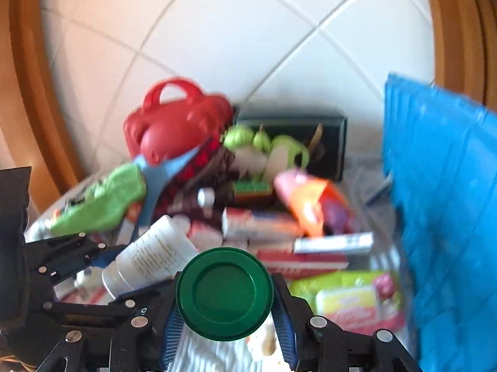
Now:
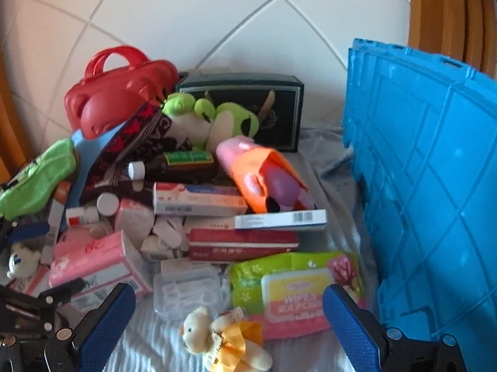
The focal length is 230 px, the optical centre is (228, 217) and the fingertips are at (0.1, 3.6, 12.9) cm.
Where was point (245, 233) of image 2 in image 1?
[303, 255]
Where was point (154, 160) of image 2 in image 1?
[221, 189]
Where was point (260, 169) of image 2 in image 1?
[317, 201]
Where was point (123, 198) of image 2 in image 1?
[194, 221]
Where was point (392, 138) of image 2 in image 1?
[424, 171]
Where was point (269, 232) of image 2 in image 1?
[323, 254]
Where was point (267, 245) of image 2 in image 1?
[322, 265]
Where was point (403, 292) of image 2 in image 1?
[432, 300]
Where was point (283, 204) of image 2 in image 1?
[335, 230]
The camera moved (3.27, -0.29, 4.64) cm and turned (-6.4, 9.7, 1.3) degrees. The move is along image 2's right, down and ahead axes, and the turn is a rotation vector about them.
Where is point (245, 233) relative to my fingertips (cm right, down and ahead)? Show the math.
Match in image 1: (303, 255)
Lens distortion: too large to triangulate
Depth ≈ 28.2 cm
Right of the camera = (x - centre x) * depth / focal length = (245 - 228) * 28.2 / 230 = 2.1 cm
Down from the camera = (y - centre y) * depth / focal length = (233 - 217) * 28.2 / 230 = 2.0 cm
From the fingertips = (right, down, depth) - fingertips = (2.1, 2.0, 28.2) - (0.1, 3.6, 12.9) = (2.0, -1.6, 15.3) cm
Would the fingertips close on that exact spot? no
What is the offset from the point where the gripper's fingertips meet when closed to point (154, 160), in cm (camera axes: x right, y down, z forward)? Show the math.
Match in image 1: (221, 189)
Lens distortion: too large to triangulate
Depth ≈ 31.1 cm
Right of the camera ≈ -10.6 cm
Down from the camera ≈ -8.3 cm
From the fingertips = (right, down, depth) - fingertips = (-10.6, -8.3, 31.1) - (0.1, 3.6, 12.9) = (-10.7, -11.9, 18.2) cm
Would the fingertips close on that exact spot? no
